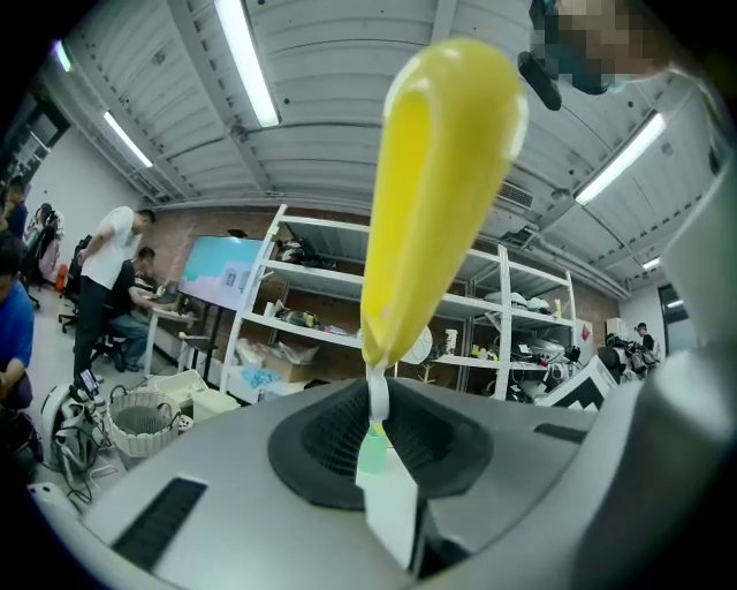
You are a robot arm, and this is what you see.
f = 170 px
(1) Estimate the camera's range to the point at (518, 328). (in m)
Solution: 1.705 metres
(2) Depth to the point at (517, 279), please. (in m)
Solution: 1.475 metres
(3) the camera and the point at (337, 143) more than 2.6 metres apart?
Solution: no
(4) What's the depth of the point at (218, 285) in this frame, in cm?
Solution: 139.7 centimetres
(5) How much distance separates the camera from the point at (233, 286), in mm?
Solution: 1395 millimetres
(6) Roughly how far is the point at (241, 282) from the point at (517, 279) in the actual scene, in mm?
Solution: 2711 millimetres
